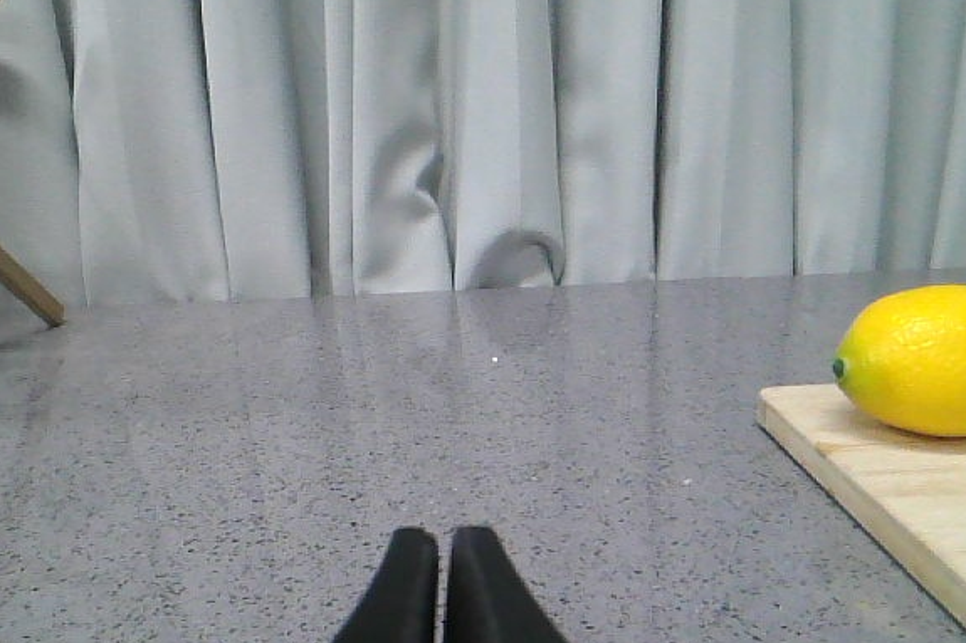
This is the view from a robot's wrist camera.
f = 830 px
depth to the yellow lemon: 33.2 cm.
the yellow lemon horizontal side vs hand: Right.
